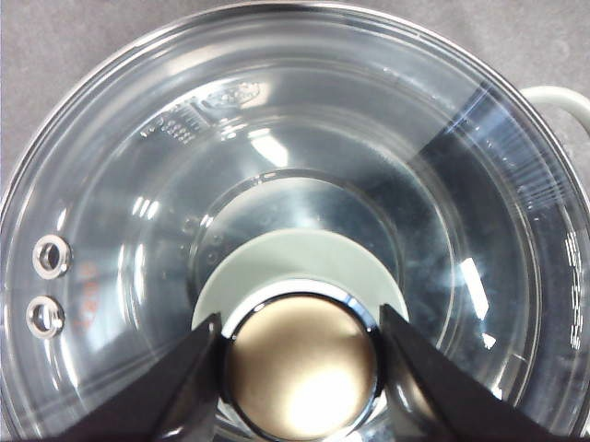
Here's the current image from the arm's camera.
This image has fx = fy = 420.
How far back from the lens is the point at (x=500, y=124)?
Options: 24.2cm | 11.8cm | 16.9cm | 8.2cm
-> 16.9cm
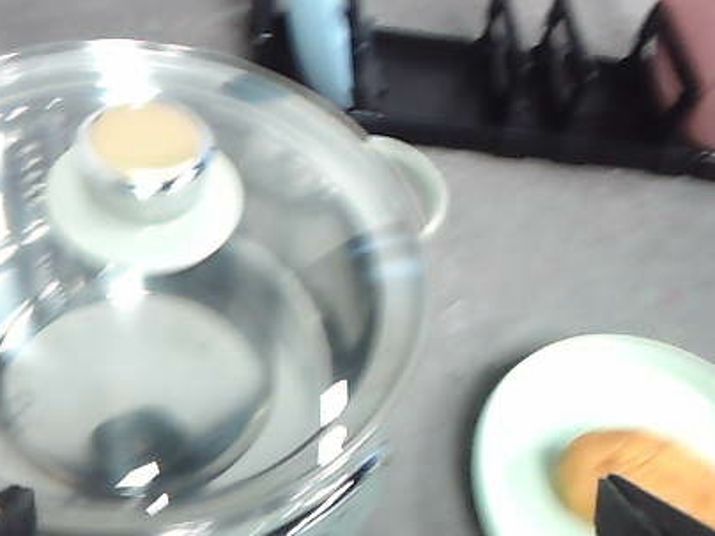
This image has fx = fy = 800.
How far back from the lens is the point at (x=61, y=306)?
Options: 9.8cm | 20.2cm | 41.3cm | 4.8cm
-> 41.3cm
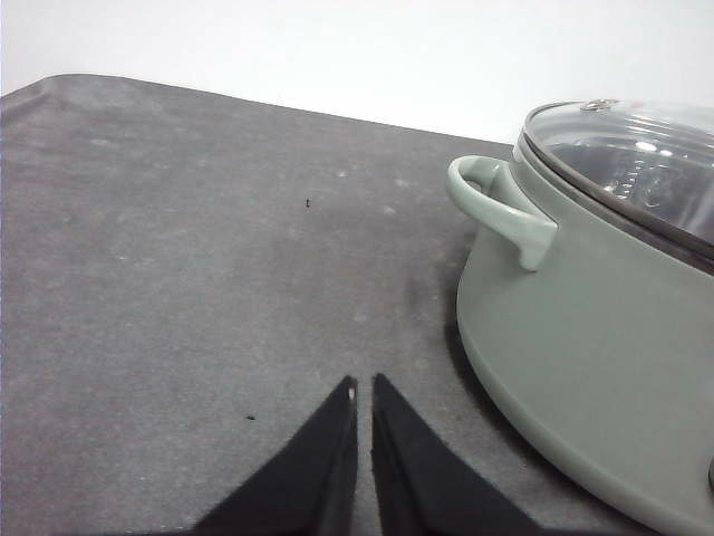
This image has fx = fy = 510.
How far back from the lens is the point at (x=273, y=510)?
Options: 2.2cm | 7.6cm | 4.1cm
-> 7.6cm
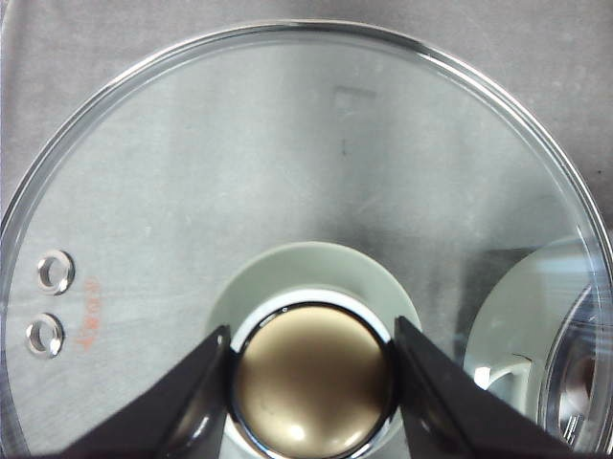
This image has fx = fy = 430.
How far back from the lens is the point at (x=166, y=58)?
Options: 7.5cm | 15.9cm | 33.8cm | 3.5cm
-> 15.9cm
